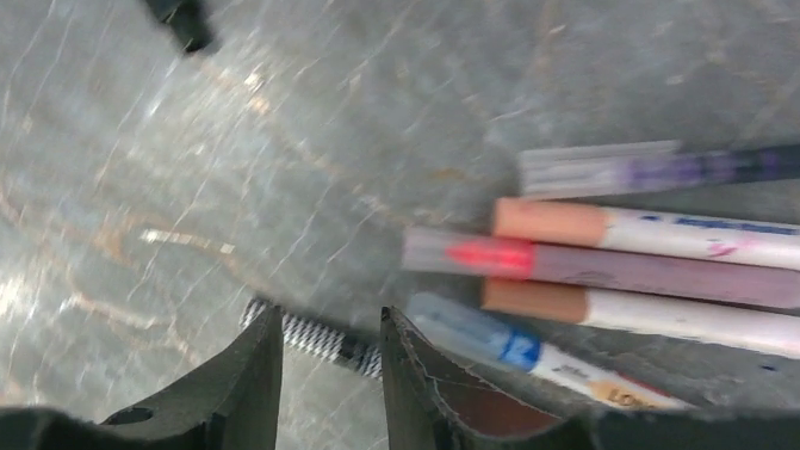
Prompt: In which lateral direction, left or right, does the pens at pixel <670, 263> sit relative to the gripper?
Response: Right

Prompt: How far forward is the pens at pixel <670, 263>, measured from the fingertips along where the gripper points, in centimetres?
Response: Approximately 1.3cm

